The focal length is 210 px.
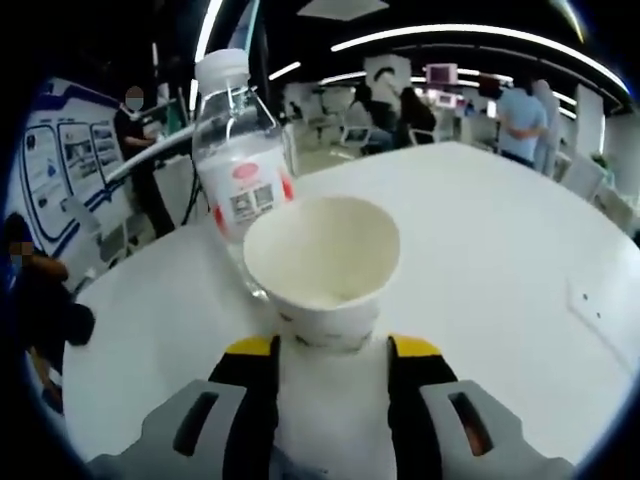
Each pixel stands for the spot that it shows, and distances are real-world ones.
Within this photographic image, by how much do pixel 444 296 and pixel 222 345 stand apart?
0.580ft

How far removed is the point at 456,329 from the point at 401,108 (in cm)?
271.5

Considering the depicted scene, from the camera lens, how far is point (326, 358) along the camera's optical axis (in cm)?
12.1

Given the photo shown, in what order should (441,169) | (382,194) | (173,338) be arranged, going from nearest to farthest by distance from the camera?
(173,338) < (382,194) < (441,169)

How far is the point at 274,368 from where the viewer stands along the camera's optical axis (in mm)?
79

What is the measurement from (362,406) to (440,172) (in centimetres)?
41.5

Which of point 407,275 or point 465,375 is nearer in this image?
point 465,375

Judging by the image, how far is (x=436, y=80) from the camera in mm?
2084

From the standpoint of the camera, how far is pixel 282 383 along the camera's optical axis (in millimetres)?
109

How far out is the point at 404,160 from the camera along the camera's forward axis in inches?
17.16

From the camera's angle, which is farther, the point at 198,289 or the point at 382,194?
the point at 382,194

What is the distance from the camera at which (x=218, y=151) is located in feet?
0.307

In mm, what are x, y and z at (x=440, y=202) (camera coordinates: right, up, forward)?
(158, 59, 269)

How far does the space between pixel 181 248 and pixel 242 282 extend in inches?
5.42

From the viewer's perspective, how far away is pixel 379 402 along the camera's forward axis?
94mm

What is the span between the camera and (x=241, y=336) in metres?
0.137

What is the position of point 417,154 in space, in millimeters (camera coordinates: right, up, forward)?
(227, 232, 482)
